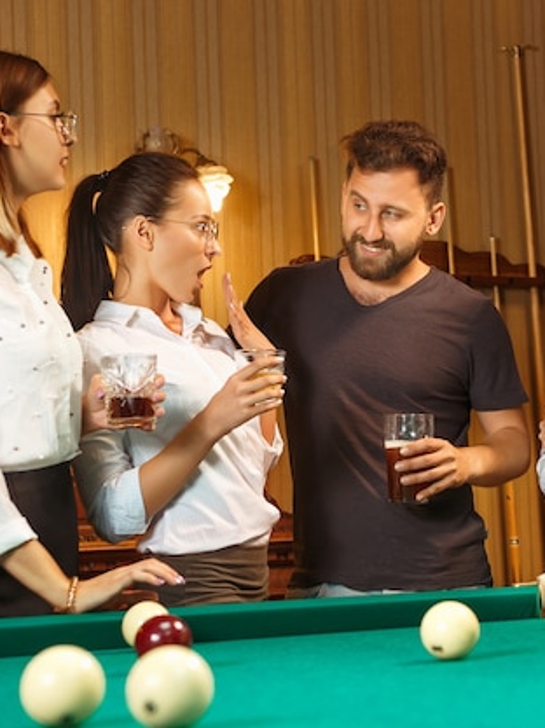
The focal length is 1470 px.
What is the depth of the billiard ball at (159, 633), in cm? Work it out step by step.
Opposite edges: (134, 643), (192, 633)
Physical size: about 7.4 cm
Size in the image = sqrt((192 - 134)^2 + (643 - 633)^2) = 59 px
Depth = focal length * physical size / size in the image = 1470 * 7.4 / 59 = 184.4 cm
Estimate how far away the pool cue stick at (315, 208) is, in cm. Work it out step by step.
Opposite edges: (313, 157), (317, 261)
Physical size: about 39.7 cm
Size in the image = sqrt((317 - 313)^2 + (261 - 157)^2) = 104 px
Depth = focal length * physical size / size in the image = 1470 * 39.7 / 104 = 561.1 cm
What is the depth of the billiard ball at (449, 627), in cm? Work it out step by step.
Opposite edges: (419, 630), (480, 630)
Physical size: about 7.8 cm
Size in the image = 480 - 419 = 61 px
Depth = focal length * physical size / size in the image = 1470 * 7.8 / 61 = 188.0 cm
